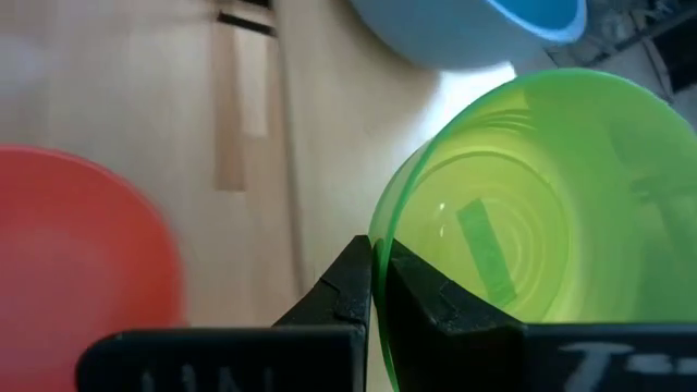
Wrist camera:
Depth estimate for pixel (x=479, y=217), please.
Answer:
About 13.7 cm.
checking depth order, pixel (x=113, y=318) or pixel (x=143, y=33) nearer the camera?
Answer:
Pixel (x=113, y=318).
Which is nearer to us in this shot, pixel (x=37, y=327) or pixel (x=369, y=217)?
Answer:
Pixel (x=369, y=217).
